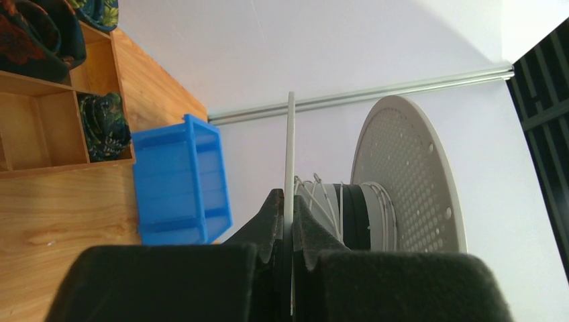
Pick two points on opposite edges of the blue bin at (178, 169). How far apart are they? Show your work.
Physical span ≈ 17.2 cm
Opposite edges: (135, 184), (224, 176)
Span in pixels = √((224 − 135)² + (184 − 176)²) = 89 px
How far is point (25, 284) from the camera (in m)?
0.279
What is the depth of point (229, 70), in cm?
69.8
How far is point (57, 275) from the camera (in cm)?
31.2
